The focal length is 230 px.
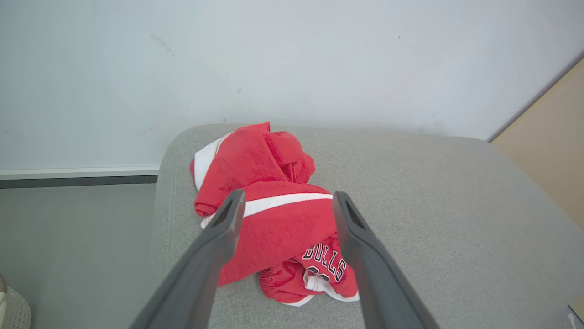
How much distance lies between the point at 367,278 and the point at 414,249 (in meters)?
0.337

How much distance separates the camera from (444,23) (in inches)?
19.59

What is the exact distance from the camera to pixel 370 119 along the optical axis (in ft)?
2.250

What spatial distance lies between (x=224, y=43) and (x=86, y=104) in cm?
33.3

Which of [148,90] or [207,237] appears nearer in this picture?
[207,237]

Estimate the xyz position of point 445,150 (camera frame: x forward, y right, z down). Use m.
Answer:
(0.589, 0.417, -0.080)

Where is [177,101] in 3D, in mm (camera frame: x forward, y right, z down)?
(518, -264, -183)

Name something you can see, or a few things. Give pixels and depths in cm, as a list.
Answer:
- seat [434, 205]: 43.3 cm
- clothing [273, 219]: 21.4 cm

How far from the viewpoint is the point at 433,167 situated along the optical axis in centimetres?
52.7

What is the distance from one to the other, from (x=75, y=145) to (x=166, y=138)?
21.7cm

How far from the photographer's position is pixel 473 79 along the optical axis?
0.642 m

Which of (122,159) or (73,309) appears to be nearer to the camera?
(73,309)

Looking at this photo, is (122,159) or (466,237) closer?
(466,237)

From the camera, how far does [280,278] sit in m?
0.233

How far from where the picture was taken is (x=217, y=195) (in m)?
0.262

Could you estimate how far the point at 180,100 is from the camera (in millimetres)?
518

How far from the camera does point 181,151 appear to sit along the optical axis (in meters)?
0.404

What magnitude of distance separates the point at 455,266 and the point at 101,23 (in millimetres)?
722
